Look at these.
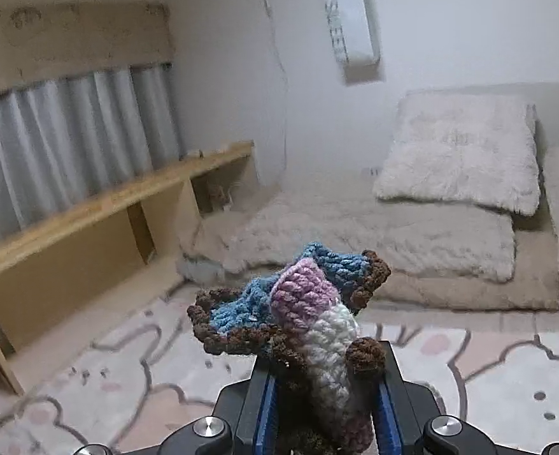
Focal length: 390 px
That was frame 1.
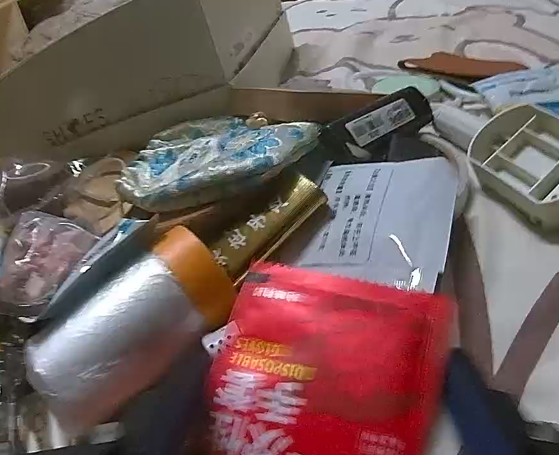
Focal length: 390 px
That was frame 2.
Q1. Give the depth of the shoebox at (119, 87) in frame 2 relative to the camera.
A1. Looks like 23 centimetres.

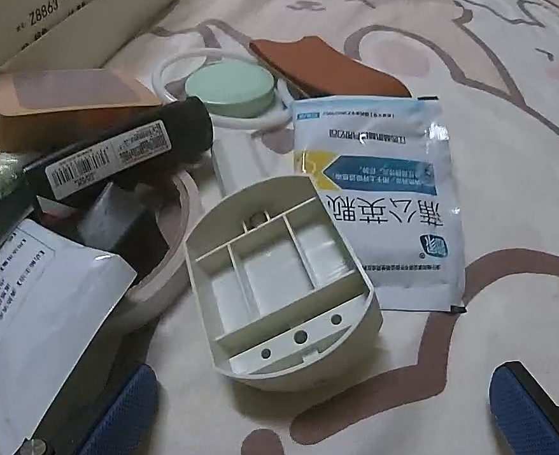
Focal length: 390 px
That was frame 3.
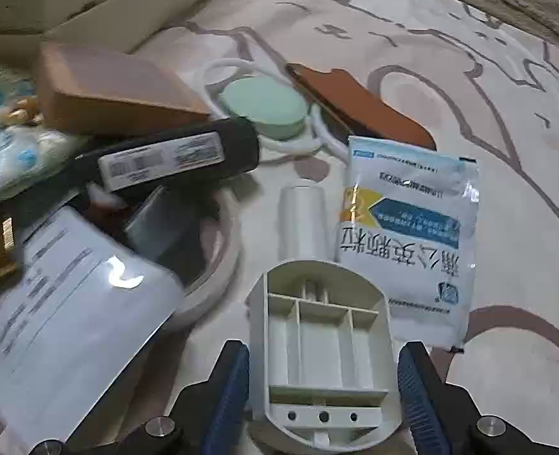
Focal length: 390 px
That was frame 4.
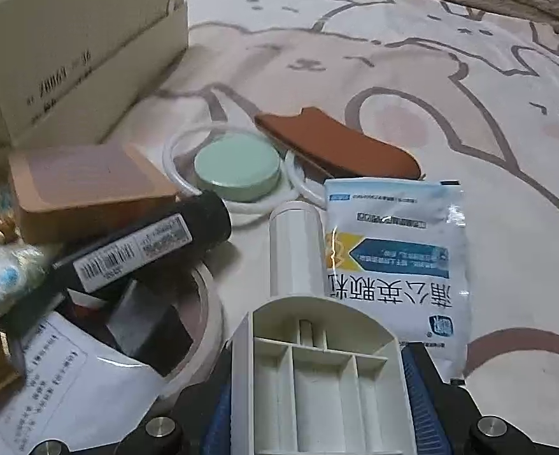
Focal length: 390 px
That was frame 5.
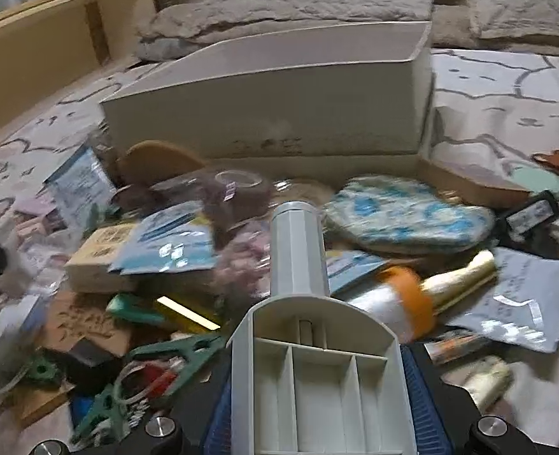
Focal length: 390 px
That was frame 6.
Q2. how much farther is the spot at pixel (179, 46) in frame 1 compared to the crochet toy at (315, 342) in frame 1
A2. Just about 129 centimetres.

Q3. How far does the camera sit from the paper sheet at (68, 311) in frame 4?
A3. It's 10 centimetres away.

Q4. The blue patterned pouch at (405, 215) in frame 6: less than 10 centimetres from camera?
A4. No.

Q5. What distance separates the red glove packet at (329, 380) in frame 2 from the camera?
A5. The camera is 10 centimetres from the red glove packet at (329, 380) in frame 2.

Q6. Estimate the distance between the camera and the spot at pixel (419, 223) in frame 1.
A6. 82 centimetres or so.

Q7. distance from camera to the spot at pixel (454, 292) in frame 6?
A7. That's 20 centimetres.

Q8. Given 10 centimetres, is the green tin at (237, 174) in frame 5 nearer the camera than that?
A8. No.

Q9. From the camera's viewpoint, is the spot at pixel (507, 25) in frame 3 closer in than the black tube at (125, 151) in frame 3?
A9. No.

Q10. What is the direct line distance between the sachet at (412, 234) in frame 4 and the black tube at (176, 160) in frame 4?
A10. My estimate is 10 centimetres.

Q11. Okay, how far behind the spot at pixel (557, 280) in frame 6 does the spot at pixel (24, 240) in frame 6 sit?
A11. by 15 centimetres

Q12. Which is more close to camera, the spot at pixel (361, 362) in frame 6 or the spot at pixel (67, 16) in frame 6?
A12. The spot at pixel (361, 362) in frame 6 is in front.

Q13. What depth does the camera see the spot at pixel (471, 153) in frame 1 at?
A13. About 80 centimetres from the camera.

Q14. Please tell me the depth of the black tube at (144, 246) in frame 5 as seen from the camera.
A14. About 15 centimetres.

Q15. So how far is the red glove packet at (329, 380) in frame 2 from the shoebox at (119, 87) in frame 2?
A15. The distance is about 22 centimetres.

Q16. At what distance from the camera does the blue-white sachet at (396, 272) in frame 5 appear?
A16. I'd estimate 16 centimetres.

